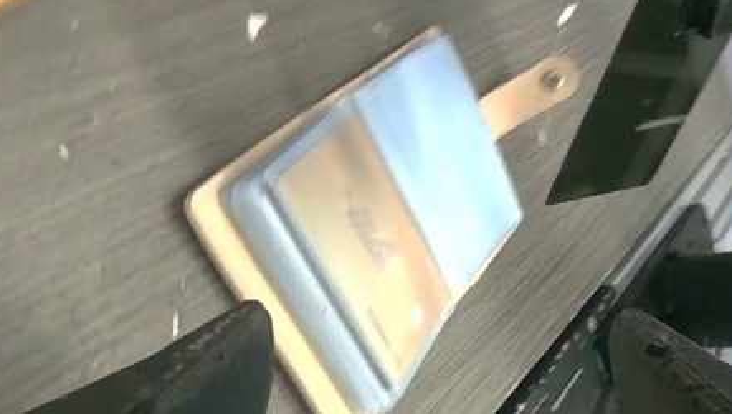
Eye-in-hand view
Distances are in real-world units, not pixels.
> Now find how far the spot at pixel (9, 315) is from the spot at pixel (164, 35).
approximately 9.4 centimetres
> What distance separates the spot at pixel (489, 178) from the camera?
approximately 32.2 centimetres
> Estimate how far from the lens the spot at pixel (347, 30) is.
approximately 28.7 centimetres
> depth from camera for the spot at pixel (230, 79)
approximately 24.4 centimetres
> What is the distance between the camera and the spot at pixel (9, 315)?
approximately 18.7 centimetres
